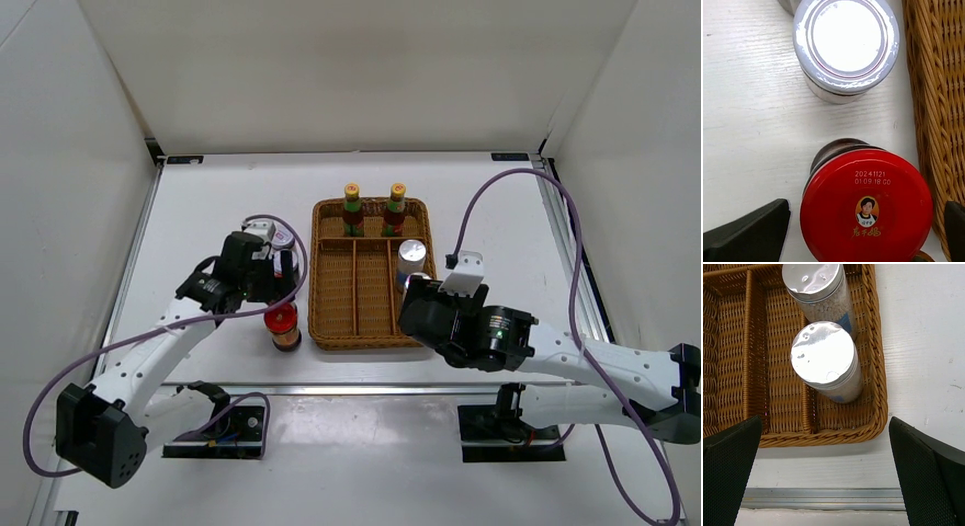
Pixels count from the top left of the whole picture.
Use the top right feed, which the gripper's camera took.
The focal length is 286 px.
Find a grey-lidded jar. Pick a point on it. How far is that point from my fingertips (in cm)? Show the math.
Where the fingertips would meet: pixel (865, 206), depth ≈ 14.9 cm
Grey-lidded jar: pixel (845, 38), depth ≈ 15.8 cm
Ahead = object depth - fingertip depth = 15.8 - 14.9 = 0.9 cm
Right of the fingertips ≈ -1.1 cm
Down from the fingertips ≈ -9.3 cm
Distance = √(ahead² + right² + down²) = √(0.9² + (-1.1)² + (-9.3)²) = 9.4 cm
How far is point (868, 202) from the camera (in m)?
0.134
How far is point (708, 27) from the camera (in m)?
0.228
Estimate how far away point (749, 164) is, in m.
0.251
